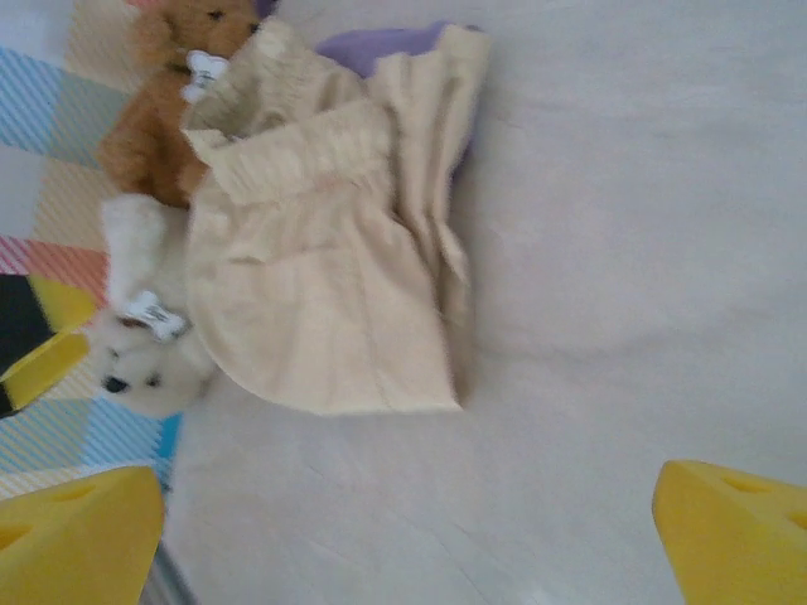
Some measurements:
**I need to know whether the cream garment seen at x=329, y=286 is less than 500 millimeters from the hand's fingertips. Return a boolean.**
True

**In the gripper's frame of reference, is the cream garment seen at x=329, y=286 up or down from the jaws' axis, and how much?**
47 millimeters down

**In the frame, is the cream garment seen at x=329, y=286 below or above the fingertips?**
Above

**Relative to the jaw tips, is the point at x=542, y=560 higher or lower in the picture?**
Lower

